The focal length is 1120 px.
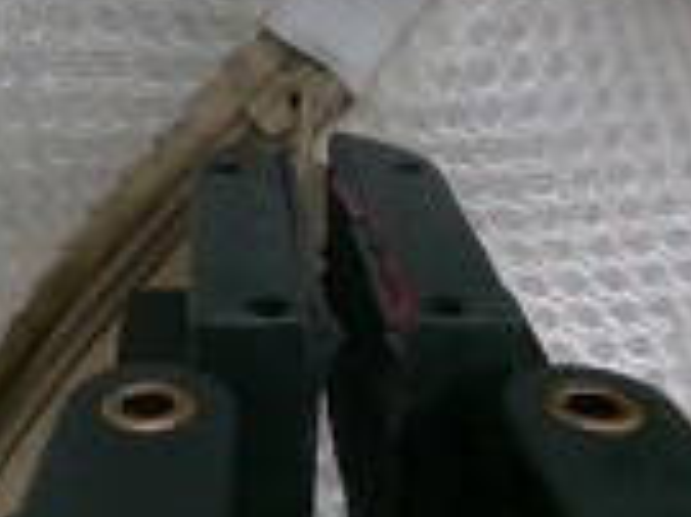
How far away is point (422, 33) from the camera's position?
141 mm

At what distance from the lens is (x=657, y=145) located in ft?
0.49

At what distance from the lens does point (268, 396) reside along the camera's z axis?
79mm

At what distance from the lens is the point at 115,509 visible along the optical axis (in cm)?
6.3

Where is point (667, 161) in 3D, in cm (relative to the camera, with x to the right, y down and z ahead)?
(4.1, -1.3, 14.9)

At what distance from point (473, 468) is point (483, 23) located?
78 millimetres

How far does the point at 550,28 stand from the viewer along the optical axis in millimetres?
145

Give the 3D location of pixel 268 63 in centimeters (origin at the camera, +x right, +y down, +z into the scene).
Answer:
(-1.0, -2.4, 13.7)

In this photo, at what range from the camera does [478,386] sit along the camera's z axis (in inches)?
3.09

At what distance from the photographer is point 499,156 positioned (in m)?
0.14

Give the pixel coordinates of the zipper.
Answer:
[99, 268]

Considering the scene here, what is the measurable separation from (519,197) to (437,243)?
5.8cm

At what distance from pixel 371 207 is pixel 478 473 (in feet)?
0.08

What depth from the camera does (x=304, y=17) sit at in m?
0.14
